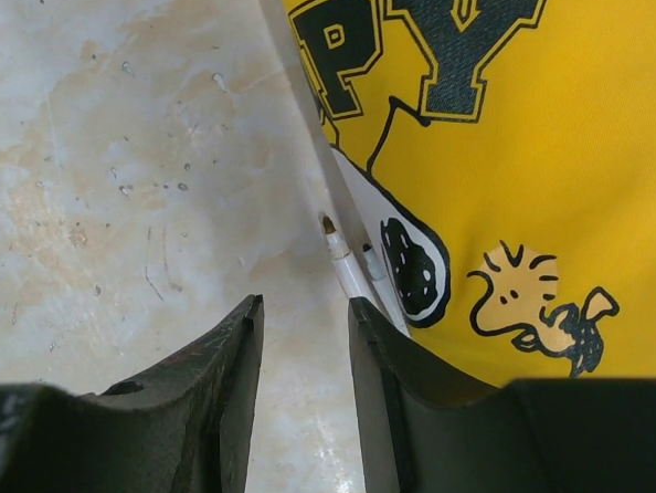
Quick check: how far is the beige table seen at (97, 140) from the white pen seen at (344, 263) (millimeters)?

99

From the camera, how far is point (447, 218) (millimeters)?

113

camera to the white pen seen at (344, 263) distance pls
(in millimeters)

171

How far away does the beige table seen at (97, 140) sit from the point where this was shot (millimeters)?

148

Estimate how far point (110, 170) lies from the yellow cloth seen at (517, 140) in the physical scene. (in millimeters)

132

